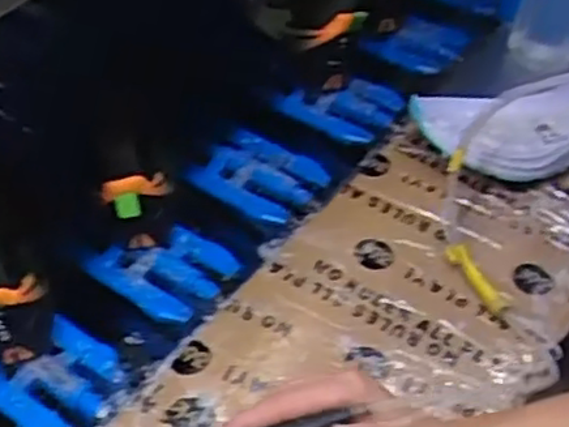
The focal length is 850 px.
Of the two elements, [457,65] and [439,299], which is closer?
[439,299]

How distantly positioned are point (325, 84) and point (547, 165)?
0.262 metres

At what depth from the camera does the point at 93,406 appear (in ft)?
2.180

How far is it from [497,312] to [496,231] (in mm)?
92

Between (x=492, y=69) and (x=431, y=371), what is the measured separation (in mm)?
430

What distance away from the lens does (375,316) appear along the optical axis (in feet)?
2.253

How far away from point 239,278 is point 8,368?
0.684 ft

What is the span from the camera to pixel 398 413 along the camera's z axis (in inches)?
20.18

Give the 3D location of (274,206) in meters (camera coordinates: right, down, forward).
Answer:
(-0.009, -0.006, 0.822)

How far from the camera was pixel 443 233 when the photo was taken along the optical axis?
75.2 cm

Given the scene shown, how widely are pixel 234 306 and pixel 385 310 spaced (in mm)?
123

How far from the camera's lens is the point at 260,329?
681 mm

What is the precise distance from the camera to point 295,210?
825mm

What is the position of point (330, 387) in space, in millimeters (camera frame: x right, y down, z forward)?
(29, 108, 528)

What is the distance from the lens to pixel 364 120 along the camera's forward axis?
36.57 inches

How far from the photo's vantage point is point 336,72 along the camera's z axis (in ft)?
3.012

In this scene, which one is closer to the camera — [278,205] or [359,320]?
[359,320]

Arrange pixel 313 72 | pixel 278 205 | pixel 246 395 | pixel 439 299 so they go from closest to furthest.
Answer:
pixel 246 395, pixel 439 299, pixel 278 205, pixel 313 72

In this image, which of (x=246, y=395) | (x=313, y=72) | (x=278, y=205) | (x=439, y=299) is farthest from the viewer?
(x=313, y=72)

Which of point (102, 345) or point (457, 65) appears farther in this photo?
point (457, 65)

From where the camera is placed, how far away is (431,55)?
1018 millimetres

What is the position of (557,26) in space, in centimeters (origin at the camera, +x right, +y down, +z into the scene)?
(29.0, -19.8, 90.5)

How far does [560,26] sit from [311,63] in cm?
26.7
